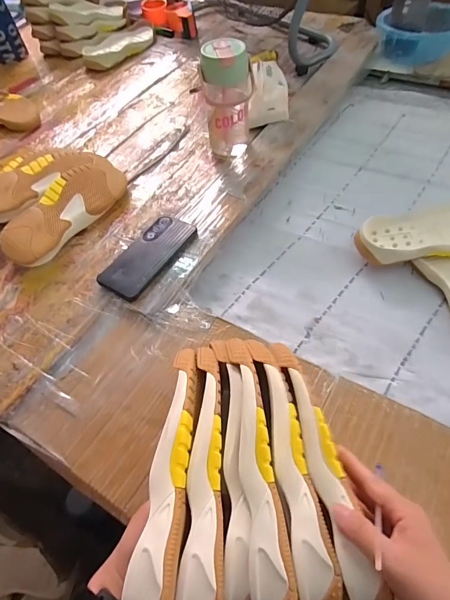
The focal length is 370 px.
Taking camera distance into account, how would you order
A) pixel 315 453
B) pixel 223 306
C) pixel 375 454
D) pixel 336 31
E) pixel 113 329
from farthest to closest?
pixel 336 31
pixel 223 306
pixel 113 329
pixel 375 454
pixel 315 453

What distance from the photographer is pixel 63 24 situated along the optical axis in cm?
104.9

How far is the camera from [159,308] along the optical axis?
54.1 cm

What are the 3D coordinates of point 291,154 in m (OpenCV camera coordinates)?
(0.141, -0.306, 0.777)

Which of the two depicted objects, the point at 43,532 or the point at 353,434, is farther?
the point at 43,532

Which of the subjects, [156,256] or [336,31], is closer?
[156,256]

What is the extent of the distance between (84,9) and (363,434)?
1.33 meters

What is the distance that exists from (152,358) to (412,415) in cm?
33.3

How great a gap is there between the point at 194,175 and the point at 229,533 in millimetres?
606

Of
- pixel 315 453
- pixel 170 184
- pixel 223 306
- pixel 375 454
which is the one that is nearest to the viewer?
pixel 315 453

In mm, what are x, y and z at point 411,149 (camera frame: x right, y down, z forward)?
(404, -326, 799)

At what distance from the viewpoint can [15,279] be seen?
0.60 meters

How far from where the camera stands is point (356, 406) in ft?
1.47

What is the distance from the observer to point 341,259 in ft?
2.07

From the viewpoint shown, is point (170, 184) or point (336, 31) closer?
point (170, 184)

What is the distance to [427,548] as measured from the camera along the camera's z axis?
0.28 m

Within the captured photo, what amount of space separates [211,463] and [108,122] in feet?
2.68

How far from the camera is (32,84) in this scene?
1.05 metres

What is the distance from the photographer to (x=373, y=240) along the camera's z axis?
59.4cm

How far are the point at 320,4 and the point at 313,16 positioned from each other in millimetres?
599

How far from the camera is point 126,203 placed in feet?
2.24

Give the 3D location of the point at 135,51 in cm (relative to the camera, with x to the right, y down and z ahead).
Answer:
(-26.2, -72.6, 107.6)

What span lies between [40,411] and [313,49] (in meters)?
1.12
